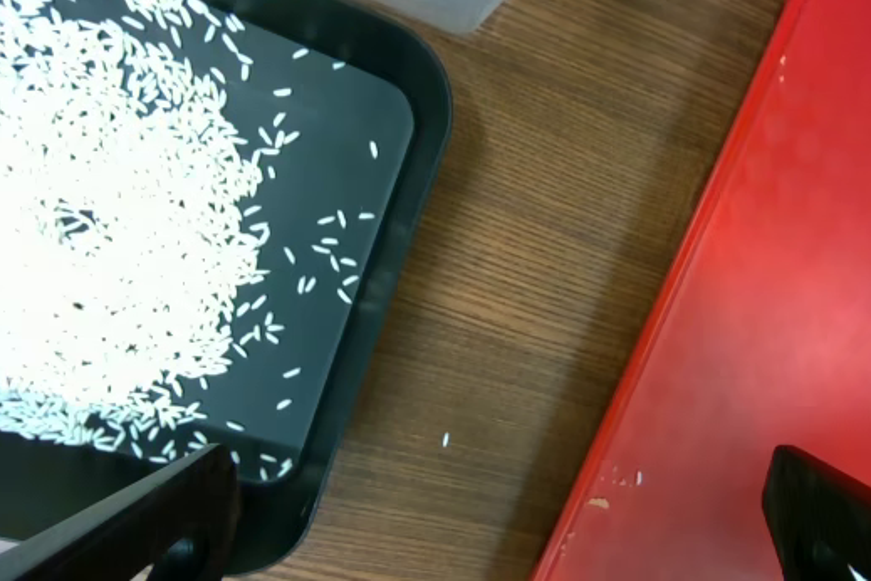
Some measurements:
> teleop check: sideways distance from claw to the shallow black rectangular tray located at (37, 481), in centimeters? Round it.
Just about 16 cm to the left.
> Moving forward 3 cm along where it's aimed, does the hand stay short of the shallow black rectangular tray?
yes
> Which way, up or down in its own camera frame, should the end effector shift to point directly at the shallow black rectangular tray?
Direction: down.
